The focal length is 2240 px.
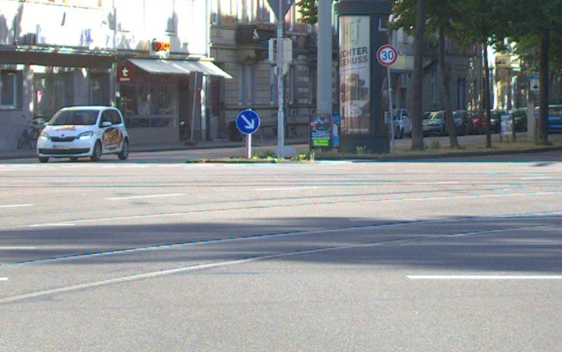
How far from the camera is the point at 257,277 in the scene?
1684 centimetres

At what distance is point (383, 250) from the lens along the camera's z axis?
1934 centimetres

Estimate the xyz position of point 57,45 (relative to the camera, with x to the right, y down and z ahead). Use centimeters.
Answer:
(-779, -450, 7805)

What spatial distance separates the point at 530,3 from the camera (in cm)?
7946

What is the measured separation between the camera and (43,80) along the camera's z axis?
7933cm

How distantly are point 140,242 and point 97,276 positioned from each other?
11.6 feet

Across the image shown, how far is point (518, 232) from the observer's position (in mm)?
21758

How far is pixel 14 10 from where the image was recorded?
76.8 meters

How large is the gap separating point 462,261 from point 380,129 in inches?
1832

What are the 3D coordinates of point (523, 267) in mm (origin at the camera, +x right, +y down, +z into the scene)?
(1960, 732, 18051)

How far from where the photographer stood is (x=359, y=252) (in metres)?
19.1

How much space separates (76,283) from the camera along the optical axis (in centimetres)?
1628

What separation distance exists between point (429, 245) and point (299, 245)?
1.25 metres

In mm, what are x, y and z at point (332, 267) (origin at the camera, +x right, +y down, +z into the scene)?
(407, 713, 17706)

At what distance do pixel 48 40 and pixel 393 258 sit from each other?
6134 centimetres

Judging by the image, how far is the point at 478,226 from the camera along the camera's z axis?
22.8m

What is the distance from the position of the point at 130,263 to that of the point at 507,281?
3.20 meters
